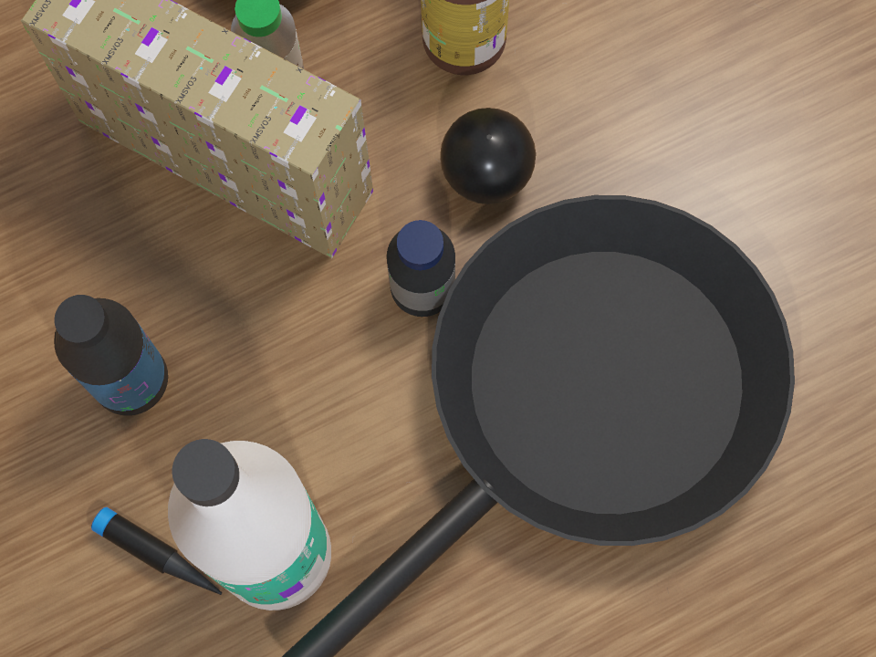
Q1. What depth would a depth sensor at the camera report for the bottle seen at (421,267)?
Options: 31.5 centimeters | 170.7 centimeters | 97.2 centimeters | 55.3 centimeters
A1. 97.2 centimeters

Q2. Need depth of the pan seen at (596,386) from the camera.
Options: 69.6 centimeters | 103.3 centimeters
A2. 103.3 centimeters

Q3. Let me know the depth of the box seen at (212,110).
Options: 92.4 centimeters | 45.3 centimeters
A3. 92.4 centimeters

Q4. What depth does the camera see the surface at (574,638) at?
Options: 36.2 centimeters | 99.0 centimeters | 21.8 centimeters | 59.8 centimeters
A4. 99.0 centimeters

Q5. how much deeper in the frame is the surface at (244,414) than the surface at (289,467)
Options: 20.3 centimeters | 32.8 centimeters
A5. 20.3 centimeters

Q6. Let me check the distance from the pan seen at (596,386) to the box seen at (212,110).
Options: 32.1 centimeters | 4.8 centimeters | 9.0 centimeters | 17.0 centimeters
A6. 32.1 centimeters

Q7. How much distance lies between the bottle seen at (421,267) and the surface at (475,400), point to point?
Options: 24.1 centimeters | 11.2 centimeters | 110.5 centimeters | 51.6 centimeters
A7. 11.2 centimeters

